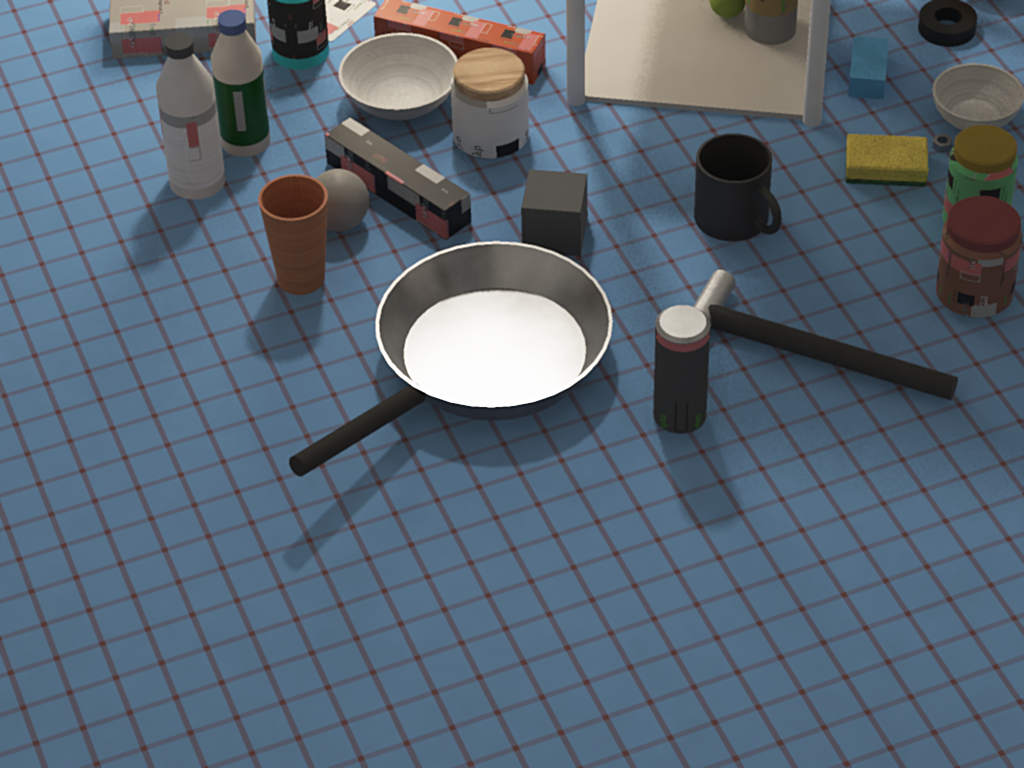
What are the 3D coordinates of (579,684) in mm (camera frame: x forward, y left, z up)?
(2510, -62, -275)

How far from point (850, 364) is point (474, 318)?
1.282 ft

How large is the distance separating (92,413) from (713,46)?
0.865 metres

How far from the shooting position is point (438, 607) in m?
2.578

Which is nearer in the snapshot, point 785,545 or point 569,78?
point 785,545

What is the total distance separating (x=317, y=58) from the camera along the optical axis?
3143 mm

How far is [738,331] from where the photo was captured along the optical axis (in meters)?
2.808

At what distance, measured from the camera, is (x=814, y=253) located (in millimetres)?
2910

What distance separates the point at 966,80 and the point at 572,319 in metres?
0.573

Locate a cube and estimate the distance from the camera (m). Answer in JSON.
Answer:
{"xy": [555, 211], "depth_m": 2.873}

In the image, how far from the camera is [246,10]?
3162mm

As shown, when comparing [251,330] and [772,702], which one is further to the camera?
[251,330]

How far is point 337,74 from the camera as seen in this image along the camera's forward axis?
313.7 centimetres

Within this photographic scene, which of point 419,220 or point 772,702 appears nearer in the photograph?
point 772,702

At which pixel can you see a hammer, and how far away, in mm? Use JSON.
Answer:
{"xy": [816, 343], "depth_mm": 2781}

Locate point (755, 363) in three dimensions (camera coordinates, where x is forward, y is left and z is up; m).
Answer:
(2.796, -0.248, 0.021)

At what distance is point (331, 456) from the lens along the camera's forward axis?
263.9 centimetres

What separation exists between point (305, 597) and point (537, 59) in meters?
0.800

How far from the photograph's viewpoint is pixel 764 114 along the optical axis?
3068 mm
